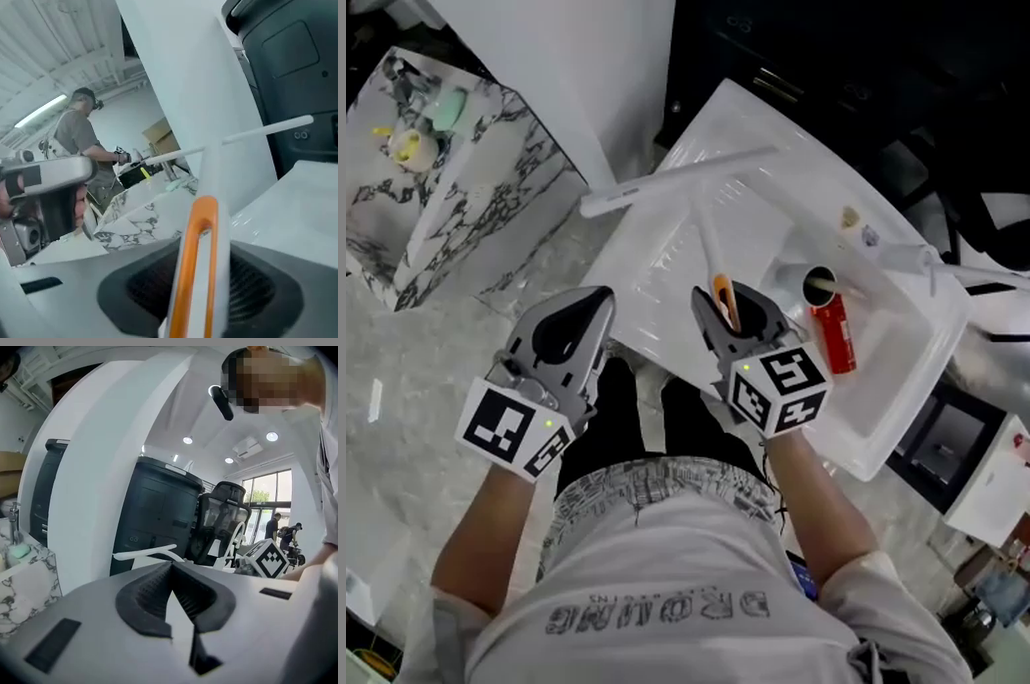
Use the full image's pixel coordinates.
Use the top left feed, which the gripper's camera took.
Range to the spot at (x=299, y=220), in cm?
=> 21cm.
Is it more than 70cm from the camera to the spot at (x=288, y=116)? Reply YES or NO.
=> NO.
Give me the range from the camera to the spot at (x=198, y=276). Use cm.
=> 21cm.
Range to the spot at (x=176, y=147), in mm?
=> 1680mm.
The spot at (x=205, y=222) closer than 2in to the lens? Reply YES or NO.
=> NO.
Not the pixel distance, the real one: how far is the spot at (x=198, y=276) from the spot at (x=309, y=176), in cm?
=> 31cm.
